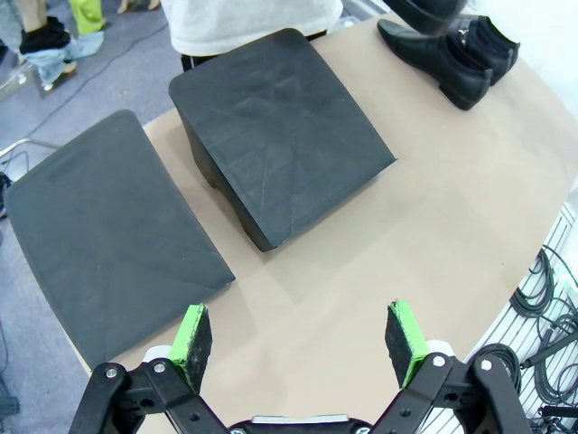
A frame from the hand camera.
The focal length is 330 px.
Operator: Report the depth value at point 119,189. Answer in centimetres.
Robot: 34.2cm
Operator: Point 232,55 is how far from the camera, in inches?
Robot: 15.7in
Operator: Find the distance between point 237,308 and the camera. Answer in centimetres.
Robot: 40.8cm
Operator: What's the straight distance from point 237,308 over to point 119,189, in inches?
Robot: 8.2in
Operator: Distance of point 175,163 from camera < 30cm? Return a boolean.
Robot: false
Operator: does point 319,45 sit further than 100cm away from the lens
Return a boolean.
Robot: false
